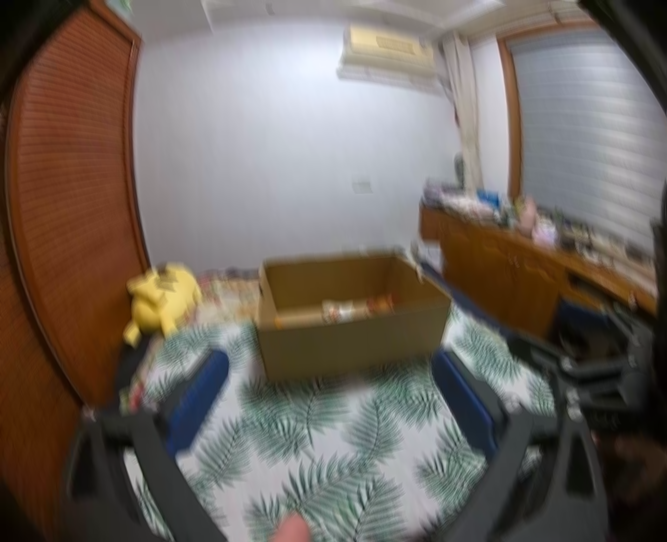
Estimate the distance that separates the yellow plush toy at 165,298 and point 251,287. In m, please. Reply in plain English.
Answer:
Roughly 0.51 meters in a straight line.
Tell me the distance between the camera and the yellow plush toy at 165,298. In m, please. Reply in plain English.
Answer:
Estimated at 0.87 meters.
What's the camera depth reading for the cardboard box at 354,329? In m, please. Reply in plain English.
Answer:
It's about 0.36 meters away.
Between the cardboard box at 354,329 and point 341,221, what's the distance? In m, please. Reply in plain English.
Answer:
I'd say 1.94 meters.
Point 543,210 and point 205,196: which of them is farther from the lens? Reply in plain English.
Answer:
I think point 205,196.
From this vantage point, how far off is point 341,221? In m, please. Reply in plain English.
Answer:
2.21 meters from the camera.
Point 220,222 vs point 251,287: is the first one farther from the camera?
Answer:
Yes
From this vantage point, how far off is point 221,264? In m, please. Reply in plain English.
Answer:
I'd estimate 2.09 meters.
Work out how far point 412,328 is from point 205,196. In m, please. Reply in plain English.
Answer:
It's about 1.98 meters.
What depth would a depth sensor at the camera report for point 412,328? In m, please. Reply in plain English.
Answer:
About 0.38 meters.
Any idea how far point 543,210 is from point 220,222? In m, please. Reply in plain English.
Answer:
Around 2.53 meters.
